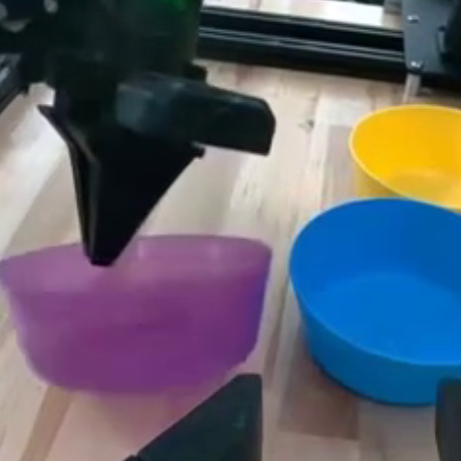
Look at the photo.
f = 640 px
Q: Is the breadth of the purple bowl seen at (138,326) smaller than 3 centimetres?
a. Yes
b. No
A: b
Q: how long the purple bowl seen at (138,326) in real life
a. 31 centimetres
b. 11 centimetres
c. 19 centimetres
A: b
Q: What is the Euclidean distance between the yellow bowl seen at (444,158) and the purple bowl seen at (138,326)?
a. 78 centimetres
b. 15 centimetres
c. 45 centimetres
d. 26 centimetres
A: d
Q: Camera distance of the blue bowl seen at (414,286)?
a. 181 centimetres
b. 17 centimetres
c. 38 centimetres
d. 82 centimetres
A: c
